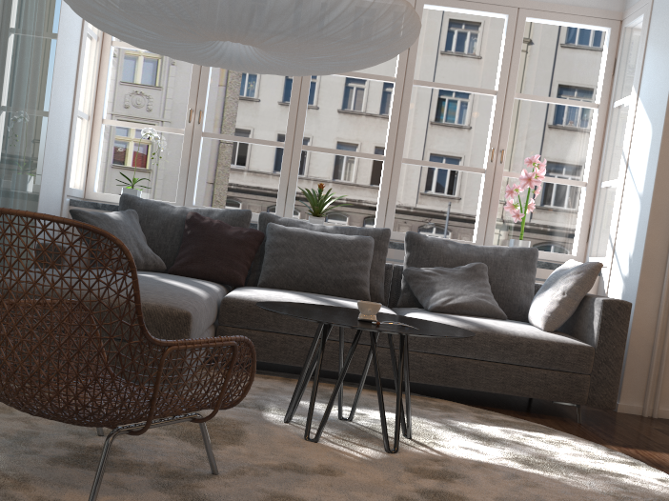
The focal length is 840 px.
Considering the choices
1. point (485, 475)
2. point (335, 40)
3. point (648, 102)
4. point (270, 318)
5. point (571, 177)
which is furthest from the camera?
point (571, 177)

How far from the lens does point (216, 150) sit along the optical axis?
202 ft

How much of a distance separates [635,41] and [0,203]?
26935mm

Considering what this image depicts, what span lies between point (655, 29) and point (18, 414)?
4.30m

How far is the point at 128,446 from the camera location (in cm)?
264

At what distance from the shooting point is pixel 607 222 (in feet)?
91.9

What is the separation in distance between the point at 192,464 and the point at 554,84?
55.2m

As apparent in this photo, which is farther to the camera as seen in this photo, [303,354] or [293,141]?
[293,141]

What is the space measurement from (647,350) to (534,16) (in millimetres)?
2364

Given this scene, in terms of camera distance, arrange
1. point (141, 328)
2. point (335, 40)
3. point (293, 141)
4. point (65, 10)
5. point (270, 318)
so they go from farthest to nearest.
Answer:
1. point (293, 141)
2. point (65, 10)
3. point (270, 318)
4. point (335, 40)
5. point (141, 328)

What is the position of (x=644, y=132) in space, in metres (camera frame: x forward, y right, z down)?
(5.16, 1.83, -0.69)

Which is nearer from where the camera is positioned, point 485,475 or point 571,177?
point 485,475

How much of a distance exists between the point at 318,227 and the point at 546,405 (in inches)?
66.9

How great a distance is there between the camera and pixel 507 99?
5820 mm

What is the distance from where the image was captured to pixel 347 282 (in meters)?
4.90

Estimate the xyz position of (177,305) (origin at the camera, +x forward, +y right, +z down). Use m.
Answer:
(3.34, -0.63, 0.22)

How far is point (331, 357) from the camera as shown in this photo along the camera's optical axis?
4.27m

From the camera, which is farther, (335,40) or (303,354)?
(303,354)

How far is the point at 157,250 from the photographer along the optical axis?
197 inches

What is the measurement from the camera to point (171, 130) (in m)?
5.75

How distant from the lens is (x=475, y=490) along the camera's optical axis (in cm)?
272

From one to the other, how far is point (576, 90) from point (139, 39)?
177ft

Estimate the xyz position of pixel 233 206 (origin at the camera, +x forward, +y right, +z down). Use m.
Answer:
(62.25, -7.45, -3.27)
